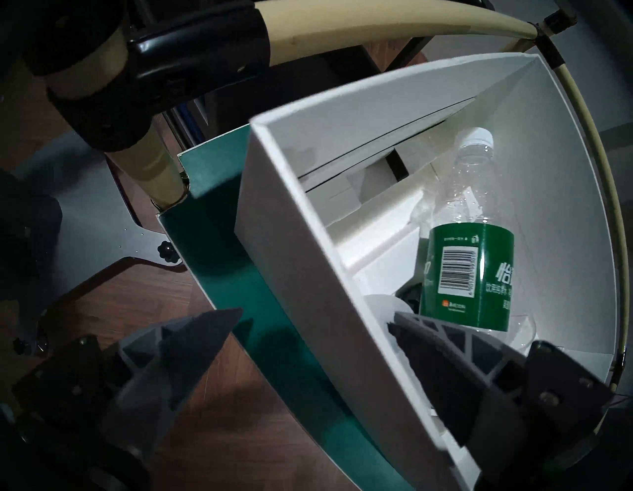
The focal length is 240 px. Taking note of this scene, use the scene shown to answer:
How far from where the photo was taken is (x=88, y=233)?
0.680 m

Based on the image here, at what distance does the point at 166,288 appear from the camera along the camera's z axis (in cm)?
83.0

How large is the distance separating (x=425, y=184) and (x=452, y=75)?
0.154 meters

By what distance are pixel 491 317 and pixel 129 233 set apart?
3.056ft

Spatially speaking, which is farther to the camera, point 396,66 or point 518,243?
point 396,66

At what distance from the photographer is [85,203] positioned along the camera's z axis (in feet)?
2.240

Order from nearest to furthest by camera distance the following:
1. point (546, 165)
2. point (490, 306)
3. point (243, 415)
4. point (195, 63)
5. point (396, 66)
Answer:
point (195, 63) → point (490, 306) → point (546, 165) → point (396, 66) → point (243, 415)

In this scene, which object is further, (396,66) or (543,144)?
(396,66)

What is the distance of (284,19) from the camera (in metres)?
0.080

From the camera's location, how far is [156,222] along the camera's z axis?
0.845 metres

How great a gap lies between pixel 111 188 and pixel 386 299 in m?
0.948

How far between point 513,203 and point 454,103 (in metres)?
0.115

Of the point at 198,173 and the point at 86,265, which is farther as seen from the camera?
the point at 86,265

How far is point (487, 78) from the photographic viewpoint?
0.413 feet

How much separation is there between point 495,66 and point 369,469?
1.079 ft

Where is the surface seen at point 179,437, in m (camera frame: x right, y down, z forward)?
(-0.509, 0.735, 0.775)

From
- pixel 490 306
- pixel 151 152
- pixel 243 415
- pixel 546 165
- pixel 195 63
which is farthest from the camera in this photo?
pixel 243 415

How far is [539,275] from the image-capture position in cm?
20.5

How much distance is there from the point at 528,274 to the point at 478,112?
167mm

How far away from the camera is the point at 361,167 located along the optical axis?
186mm

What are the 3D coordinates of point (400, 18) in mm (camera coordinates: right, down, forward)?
(47, -121, 107)

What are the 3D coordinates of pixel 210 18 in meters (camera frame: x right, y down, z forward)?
(-0.037, -0.082, 0.071)

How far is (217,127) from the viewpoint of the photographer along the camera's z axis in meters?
0.283
